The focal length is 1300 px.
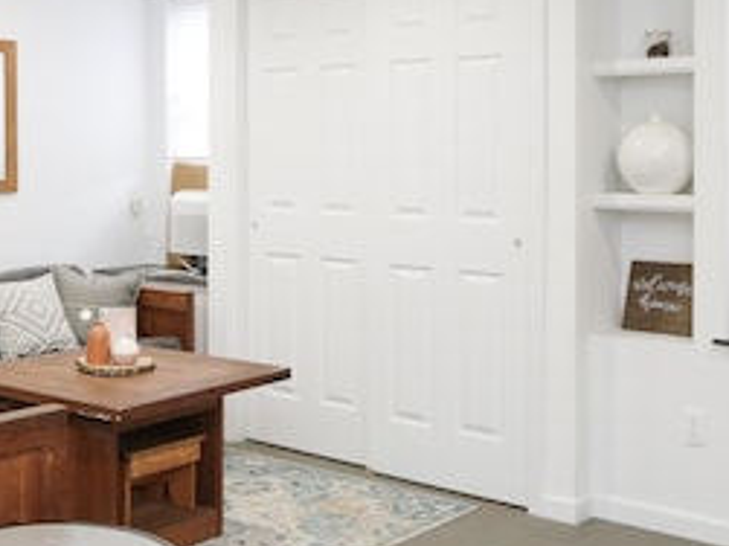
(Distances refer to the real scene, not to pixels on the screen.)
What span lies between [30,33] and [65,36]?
0.23 metres

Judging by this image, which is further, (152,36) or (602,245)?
(152,36)

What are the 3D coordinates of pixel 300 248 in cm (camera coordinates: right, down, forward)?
(-28, -11, 558)

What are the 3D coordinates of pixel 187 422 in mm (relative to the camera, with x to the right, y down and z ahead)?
(-612, 517, 4432)

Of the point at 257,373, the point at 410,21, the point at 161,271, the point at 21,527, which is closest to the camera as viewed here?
the point at 21,527

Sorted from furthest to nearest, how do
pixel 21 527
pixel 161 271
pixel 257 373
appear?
pixel 161 271
pixel 257 373
pixel 21 527

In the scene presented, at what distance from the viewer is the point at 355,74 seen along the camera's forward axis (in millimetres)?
5376

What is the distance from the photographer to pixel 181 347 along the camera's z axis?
5.86m

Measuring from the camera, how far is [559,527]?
4752 mm

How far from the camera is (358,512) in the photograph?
4.81m

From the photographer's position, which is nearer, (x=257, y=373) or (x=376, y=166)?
(x=257, y=373)

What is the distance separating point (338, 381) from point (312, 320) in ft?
0.93

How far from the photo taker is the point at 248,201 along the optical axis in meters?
5.74

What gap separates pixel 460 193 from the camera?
16.6ft

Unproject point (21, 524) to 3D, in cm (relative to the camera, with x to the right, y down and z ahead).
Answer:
(-85, 63, 314)

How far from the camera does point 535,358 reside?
4.86m

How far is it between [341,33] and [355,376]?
1419 millimetres

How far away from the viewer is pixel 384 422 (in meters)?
5.33

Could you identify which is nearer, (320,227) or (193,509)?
(193,509)

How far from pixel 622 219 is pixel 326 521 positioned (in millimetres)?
1570

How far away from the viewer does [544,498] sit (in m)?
4.86

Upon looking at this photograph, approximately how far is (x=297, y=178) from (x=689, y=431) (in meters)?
1.92

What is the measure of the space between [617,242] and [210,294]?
1852mm
